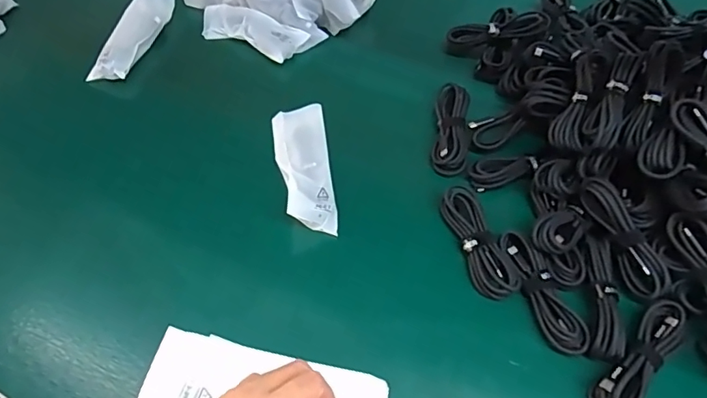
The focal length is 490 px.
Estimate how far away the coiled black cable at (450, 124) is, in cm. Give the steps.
Endpoints: (455, 83), (447, 177)
Real size ≈ 10.2 cm
Size in the image = sqrt((455 - 447)^2 + (177 - 83)^2) = 94 px
Distance = focal length * real size / size in the image = 490 * 10.2 / 94 = 53.2 cm
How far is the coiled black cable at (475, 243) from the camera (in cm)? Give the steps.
Endpoints: (450, 188), (505, 297)
Real size ≈ 11.4 cm
Size in the image = sqrt((505 - 450)^2 + (297 - 188)^2) = 122 px
Distance = focal length * real size / size in the image = 490 * 11.4 / 122 = 45.8 cm
